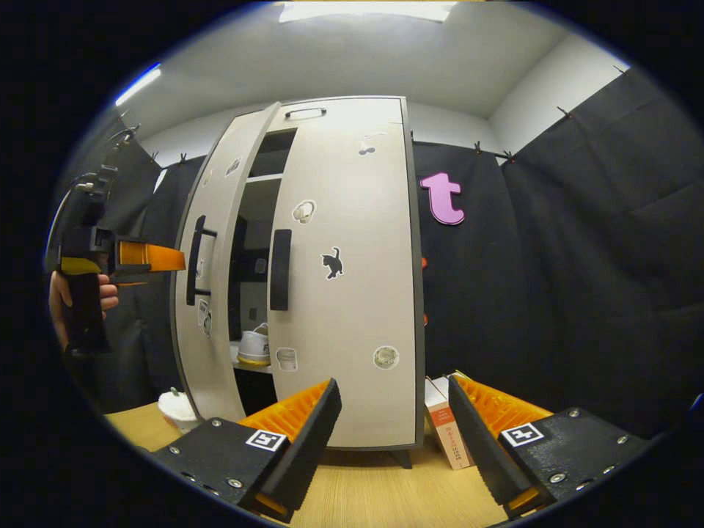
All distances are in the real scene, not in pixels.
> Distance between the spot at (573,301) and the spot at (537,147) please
About 83.5 cm
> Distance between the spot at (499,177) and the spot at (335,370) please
About 120.1 cm
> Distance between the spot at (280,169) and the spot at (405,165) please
About 46.0 cm
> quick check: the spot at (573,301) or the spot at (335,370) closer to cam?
The spot at (335,370)
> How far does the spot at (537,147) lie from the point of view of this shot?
About 72.4 cm
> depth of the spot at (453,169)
About 96.5 cm
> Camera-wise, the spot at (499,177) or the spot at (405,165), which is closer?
The spot at (405,165)
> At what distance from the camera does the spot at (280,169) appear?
About 70.7 cm
